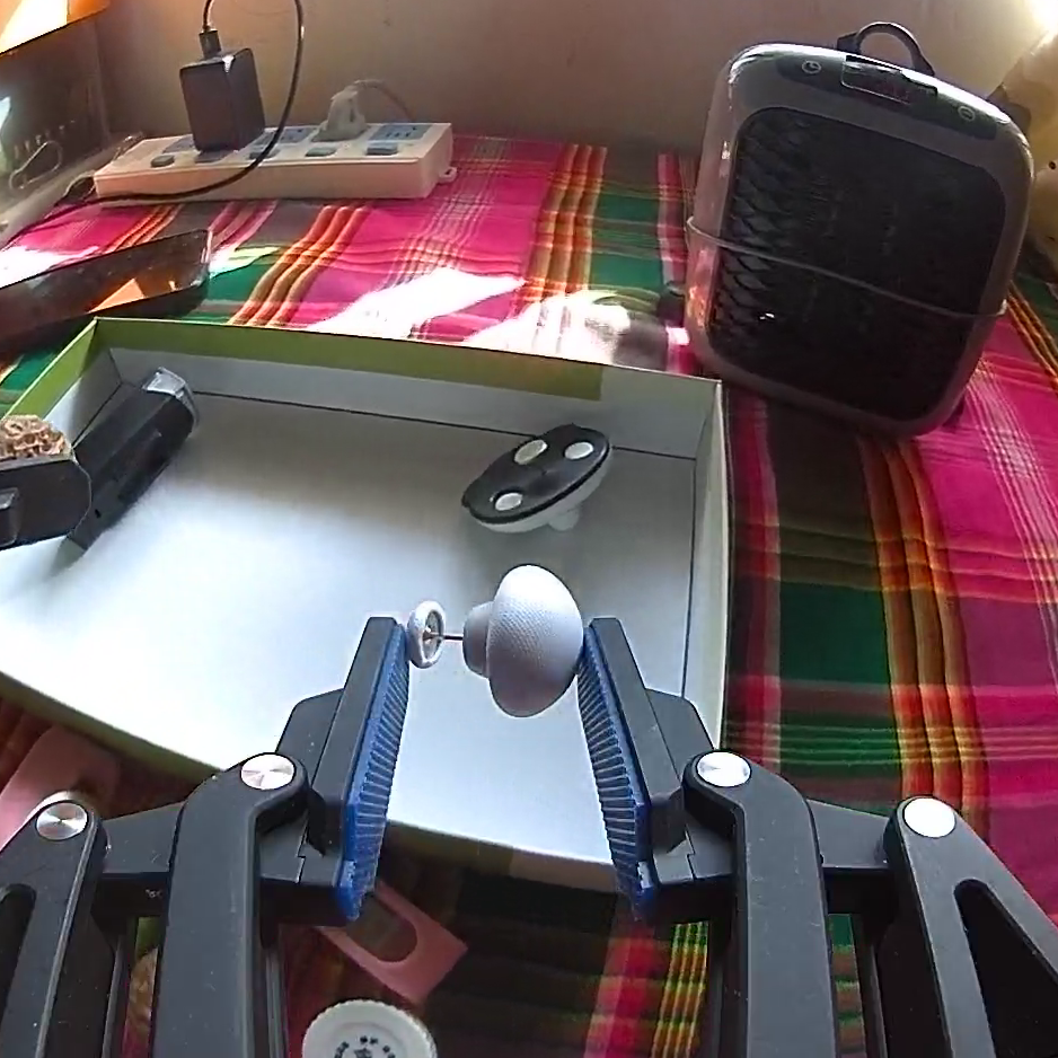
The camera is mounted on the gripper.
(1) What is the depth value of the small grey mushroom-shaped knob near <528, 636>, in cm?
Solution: 11.0
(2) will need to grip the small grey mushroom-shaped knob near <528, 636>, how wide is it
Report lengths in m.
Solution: 0.020
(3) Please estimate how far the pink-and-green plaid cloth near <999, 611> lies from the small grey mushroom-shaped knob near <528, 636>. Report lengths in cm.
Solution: 18.1
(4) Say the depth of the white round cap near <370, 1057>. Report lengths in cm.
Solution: 9.8
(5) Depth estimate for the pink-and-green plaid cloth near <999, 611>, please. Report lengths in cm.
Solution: 18.2
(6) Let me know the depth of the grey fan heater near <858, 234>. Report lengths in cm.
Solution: 19.0
